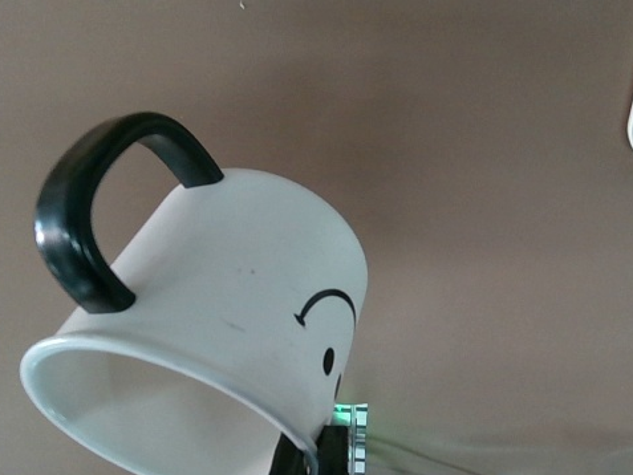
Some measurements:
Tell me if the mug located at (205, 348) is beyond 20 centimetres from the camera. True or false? false
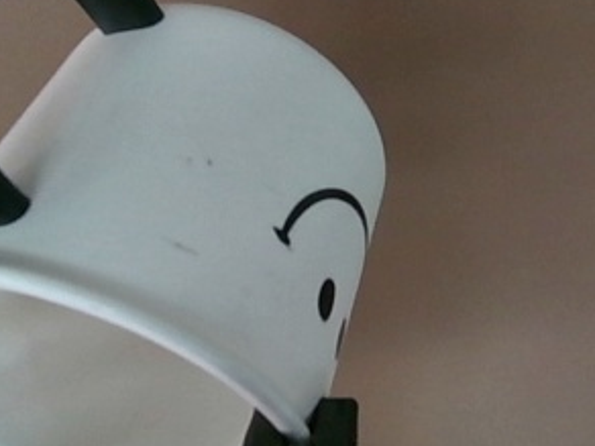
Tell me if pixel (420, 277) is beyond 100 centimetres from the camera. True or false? false
